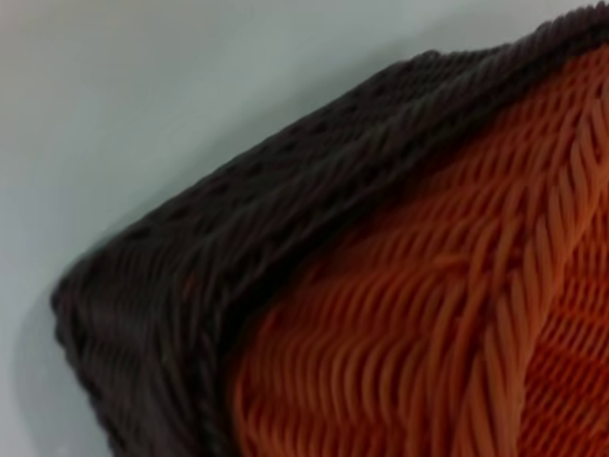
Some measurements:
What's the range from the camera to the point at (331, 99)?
approx. 14.9 inches
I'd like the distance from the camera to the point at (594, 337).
approx. 16.2 inches
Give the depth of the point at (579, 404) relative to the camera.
approx. 15.7 inches
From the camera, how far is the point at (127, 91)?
approx. 11.7 inches
